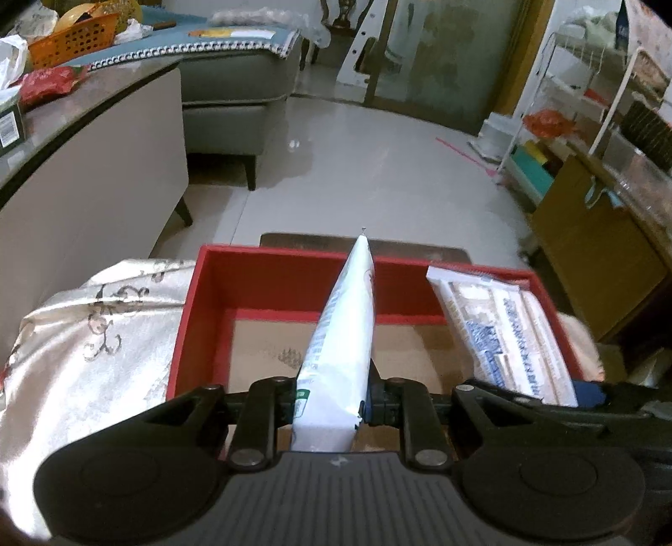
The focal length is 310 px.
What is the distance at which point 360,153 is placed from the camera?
1062mm

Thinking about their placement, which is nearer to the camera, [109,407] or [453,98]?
[109,407]

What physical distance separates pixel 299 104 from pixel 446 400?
1.573m

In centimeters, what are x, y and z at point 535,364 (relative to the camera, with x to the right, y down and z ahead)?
(12.0, 4.4, 16.0)

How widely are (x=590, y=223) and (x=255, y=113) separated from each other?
79.5cm

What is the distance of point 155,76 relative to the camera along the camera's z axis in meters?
0.327

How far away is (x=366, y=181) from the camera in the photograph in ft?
3.069

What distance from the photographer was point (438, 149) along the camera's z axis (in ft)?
4.073

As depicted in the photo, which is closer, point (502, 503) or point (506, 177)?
point (502, 503)

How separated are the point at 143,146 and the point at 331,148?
786 millimetres

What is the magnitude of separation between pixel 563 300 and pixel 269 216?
33.53 inches

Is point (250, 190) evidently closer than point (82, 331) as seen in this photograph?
No

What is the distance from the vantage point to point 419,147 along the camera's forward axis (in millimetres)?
1206

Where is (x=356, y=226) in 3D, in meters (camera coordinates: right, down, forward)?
(0.045, -0.165, 0.780)

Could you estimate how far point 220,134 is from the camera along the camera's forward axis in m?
0.620

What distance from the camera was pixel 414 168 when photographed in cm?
106.2

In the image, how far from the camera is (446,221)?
875mm

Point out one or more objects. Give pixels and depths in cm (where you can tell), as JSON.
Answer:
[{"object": "orange basket", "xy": [71, 38]}, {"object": "white snack packet", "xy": [342, 336], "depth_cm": 11.6}, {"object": "cream patterned cloth", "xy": [97, 344], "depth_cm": 19.6}, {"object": "grey-topped counter", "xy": [81, 121]}, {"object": "red box", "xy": [273, 286], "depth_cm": 22.7}]
